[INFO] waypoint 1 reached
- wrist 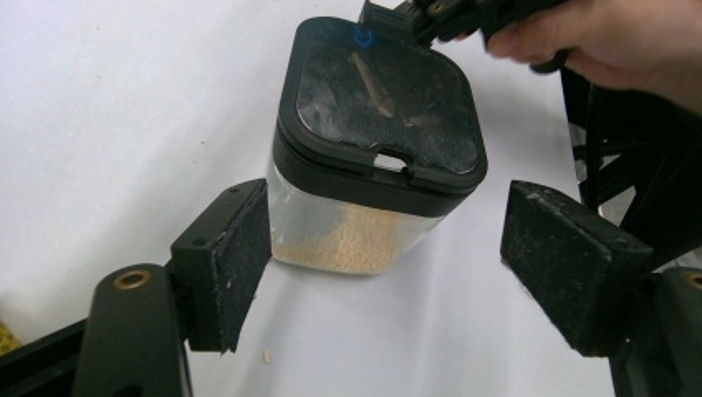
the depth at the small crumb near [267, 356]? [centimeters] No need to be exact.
15 cm

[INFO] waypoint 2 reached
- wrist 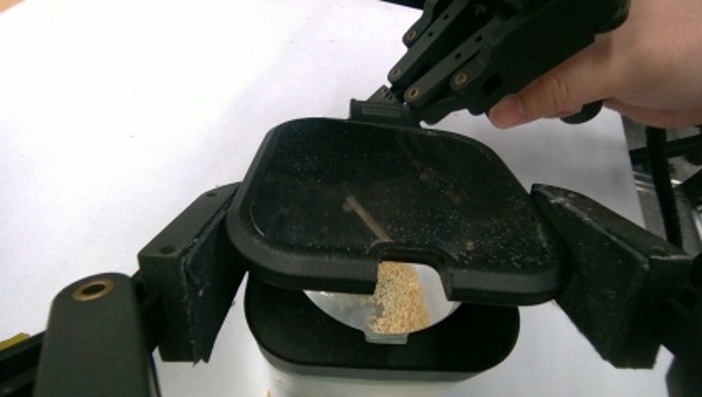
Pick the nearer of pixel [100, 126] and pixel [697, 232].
Pixel [100, 126]

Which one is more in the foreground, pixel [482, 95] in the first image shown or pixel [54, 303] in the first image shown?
Pixel [54, 303] in the first image shown

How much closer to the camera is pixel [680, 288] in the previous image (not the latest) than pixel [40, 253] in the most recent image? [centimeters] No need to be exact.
12 cm

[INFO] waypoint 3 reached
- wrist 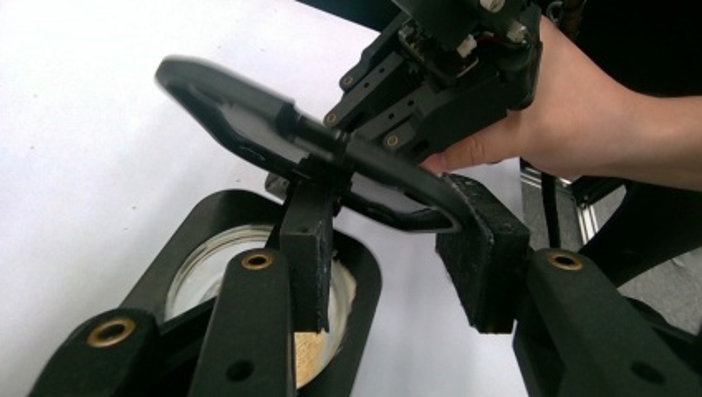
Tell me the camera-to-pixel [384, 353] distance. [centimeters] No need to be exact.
20 cm

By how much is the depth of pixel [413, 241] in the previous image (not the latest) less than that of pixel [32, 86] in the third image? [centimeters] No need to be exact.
15 cm

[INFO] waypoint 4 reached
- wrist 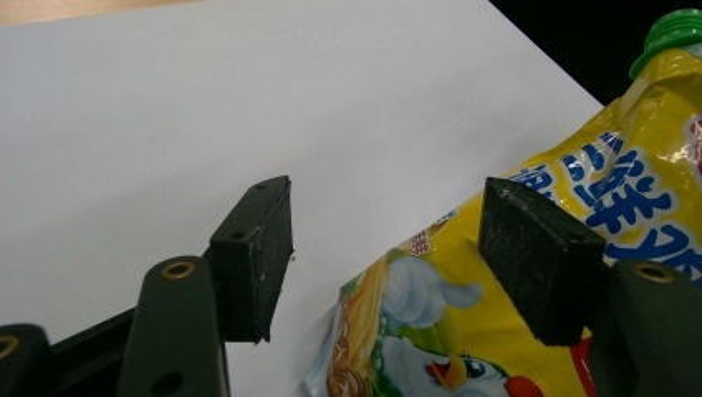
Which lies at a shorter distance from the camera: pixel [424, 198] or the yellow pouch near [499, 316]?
The yellow pouch near [499, 316]

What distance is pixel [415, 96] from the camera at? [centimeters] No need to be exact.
34 cm

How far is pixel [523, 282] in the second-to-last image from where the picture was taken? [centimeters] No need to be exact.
8 cm

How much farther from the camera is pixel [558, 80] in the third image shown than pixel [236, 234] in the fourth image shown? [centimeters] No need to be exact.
9 cm

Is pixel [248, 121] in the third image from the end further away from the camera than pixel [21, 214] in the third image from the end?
Yes

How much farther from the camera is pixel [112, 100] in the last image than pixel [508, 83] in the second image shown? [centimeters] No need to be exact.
7 cm

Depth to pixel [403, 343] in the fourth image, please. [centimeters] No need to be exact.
13 cm

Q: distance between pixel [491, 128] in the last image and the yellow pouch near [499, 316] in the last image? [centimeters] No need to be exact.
29 cm

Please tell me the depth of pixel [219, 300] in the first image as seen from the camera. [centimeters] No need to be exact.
7 cm

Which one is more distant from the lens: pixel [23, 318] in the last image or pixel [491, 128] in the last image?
Pixel [491, 128] in the last image

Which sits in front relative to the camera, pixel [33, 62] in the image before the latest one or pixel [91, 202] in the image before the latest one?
Pixel [91, 202] in the image before the latest one

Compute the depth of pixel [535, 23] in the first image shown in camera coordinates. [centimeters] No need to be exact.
19 cm

